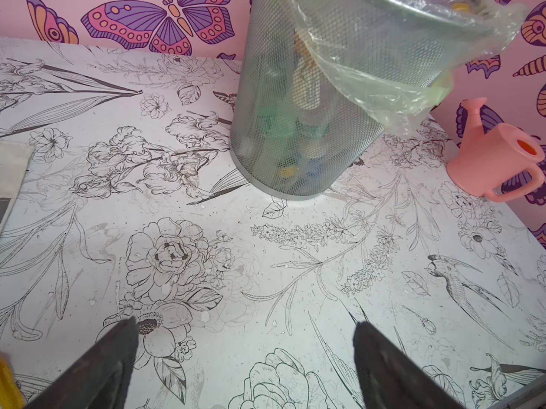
estimated depth of pixel (86, 131) (cm) = 36.4
direct distance pixel (496, 275)–pixel (86, 131) (cm) = 74.7
pixel (271, 173) vs pixel (496, 275) closest = pixel (271, 173)
depth order pixel (299, 209) vs pixel (437, 70) - farther = pixel (299, 209)
distance between pixel (73, 123) and pixel (214, 64) (cm) = 33.1
straight-line distance pixel (299, 209) to pixel (437, 70) (cm) = 25.2
viewer distance to pixel (73, 123) (cm) = 36.3
